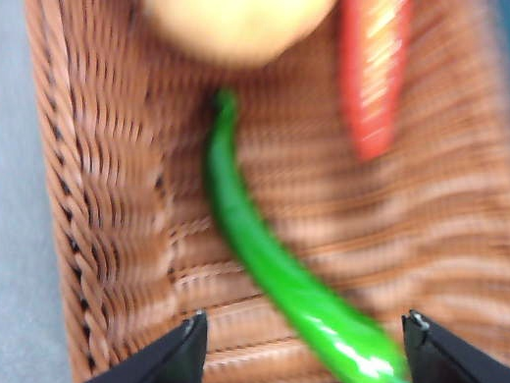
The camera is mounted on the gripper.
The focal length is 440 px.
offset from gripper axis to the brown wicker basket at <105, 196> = 8.1 cm left, then 2.4 cm up.
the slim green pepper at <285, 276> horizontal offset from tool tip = 0.9 cm left.
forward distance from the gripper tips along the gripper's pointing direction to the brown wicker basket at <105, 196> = 5.9 cm.
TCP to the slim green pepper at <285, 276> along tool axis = 6.4 cm.
